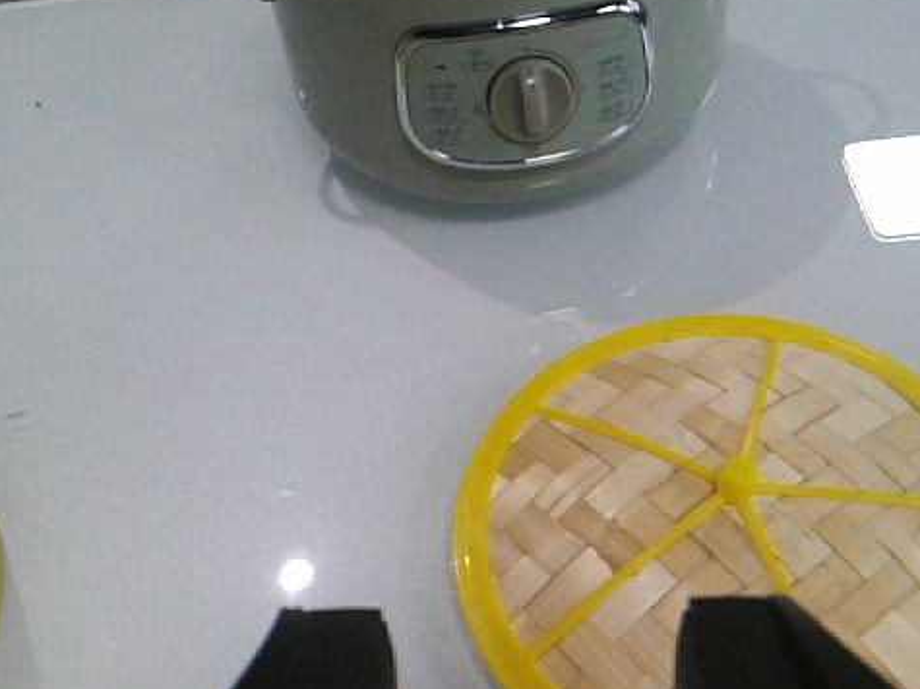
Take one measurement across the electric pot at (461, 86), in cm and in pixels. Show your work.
True span ≈ 21.8 cm
Edges: (297, 87), (709, 87)
Apparent span = 709 - 297 = 412 px
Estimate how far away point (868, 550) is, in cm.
35.1
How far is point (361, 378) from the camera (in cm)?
46.4
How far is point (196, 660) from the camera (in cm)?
38.1
